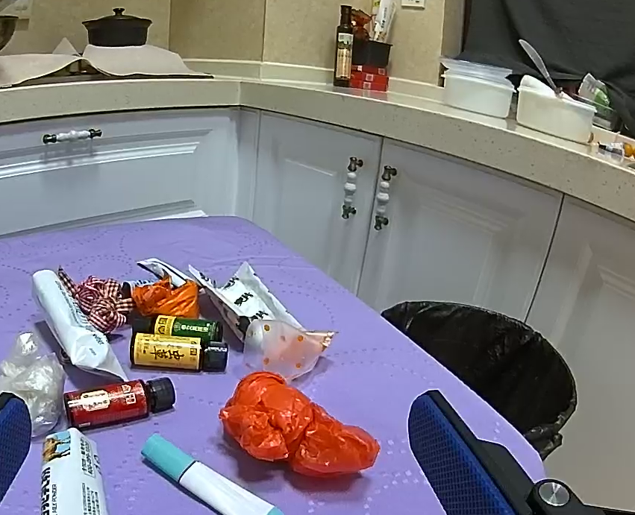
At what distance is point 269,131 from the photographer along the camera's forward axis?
99.5 centimetres

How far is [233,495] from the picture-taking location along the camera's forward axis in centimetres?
21.9

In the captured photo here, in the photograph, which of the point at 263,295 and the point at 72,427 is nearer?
the point at 72,427

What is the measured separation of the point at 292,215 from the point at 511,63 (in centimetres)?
75.3

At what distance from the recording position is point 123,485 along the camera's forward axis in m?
0.214

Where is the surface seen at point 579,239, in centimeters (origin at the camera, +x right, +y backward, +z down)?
(38.8, -59.6, -2.8)

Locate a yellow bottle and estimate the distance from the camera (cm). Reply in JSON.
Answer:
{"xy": [176, 351], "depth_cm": 30.9}

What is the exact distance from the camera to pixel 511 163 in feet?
2.040

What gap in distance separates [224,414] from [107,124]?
0.752 m

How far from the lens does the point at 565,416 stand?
42.3 centimetres

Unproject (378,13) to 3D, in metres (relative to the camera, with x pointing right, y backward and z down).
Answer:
(0.212, -1.231, -0.719)

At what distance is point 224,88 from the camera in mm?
968

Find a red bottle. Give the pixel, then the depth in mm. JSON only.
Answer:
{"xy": [118, 401], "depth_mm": 250}

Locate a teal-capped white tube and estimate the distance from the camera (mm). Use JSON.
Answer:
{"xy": [211, 485], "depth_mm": 219}

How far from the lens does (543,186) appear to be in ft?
2.033

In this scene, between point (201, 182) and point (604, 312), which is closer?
point (604, 312)

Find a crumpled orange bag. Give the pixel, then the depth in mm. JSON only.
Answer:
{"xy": [294, 431], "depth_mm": 233}

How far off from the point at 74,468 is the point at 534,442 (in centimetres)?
41.1

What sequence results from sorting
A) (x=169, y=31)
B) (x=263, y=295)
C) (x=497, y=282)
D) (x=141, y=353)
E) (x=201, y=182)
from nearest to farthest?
1. (x=141, y=353)
2. (x=263, y=295)
3. (x=497, y=282)
4. (x=201, y=182)
5. (x=169, y=31)

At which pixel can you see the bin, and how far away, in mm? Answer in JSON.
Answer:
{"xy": [488, 362], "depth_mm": 625}

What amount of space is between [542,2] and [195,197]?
43.01 inches

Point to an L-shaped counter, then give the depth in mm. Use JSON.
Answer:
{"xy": [294, 94], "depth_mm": 894}

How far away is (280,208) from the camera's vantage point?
1023 millimetres
